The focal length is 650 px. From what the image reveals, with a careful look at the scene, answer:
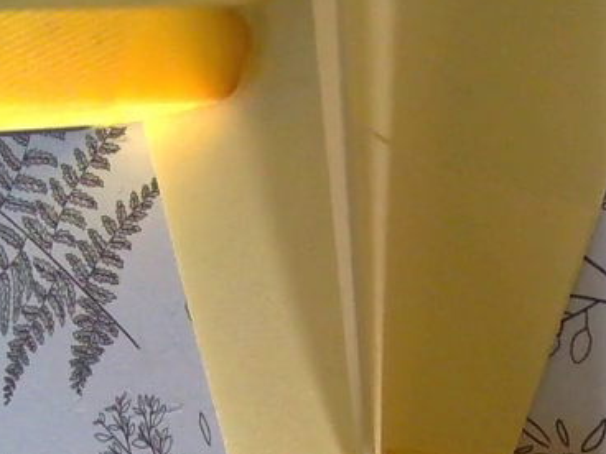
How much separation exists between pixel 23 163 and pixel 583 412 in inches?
4.98

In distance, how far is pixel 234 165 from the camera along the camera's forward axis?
0.392ft

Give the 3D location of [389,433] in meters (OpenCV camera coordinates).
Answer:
(0.013, 0.031, 0.094)

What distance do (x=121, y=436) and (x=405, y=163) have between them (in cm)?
7.2

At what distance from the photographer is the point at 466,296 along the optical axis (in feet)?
0.31

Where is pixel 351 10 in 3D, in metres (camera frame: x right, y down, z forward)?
(0.008, -0.037, 0.111)

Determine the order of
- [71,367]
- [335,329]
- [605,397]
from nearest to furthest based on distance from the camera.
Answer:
[605,397], [335,329], [71,367]

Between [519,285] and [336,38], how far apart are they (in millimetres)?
53

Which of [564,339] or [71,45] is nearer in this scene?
[564,339]

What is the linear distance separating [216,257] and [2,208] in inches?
2.41

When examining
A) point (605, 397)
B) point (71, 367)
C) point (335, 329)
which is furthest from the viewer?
point (71, 367)

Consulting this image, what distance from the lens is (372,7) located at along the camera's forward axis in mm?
109

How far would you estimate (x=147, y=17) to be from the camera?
0.12m

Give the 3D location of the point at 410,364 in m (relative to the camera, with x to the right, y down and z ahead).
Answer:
(0.016, 0.021, 0.095)

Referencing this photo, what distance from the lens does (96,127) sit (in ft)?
0.47

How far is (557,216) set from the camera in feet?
0.29

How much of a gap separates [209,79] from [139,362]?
0.05 meters

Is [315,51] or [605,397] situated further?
[315,51]

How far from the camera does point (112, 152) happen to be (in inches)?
5.42

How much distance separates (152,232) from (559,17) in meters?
0.08

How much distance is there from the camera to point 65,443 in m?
0.13

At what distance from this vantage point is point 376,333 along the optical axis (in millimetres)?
98

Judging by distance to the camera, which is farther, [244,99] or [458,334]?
[244,99]
